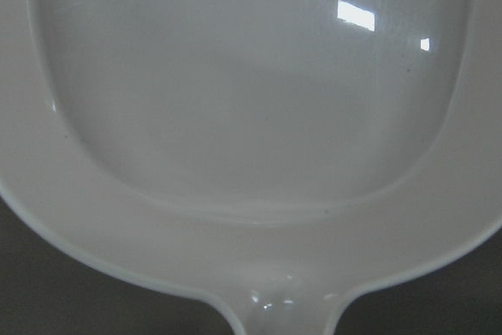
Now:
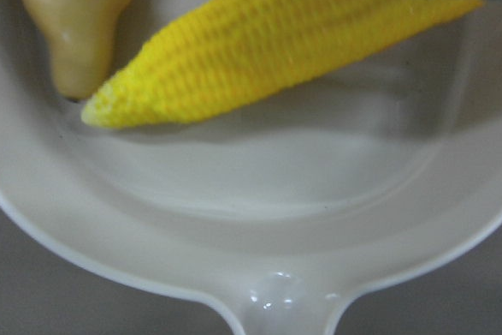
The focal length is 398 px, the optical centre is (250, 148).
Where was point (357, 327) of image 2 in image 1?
hidden
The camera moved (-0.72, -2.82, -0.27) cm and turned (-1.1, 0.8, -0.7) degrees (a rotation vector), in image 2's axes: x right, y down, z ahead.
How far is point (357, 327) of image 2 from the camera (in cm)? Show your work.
Same point in image 1: hidden, so can't triangulate
Depth by eye ≈ 21.9 cm
